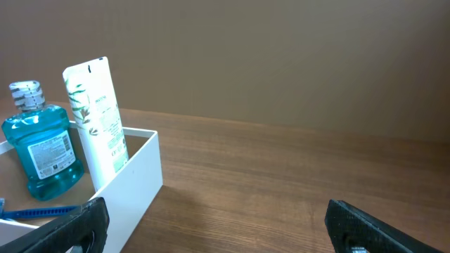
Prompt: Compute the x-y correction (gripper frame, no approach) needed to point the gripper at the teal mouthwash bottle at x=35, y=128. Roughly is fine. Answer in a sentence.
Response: You'd move 0.25 m left and 0.06 m down.

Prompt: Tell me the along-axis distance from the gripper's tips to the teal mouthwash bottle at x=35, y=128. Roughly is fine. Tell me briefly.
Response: 0.20 m more.

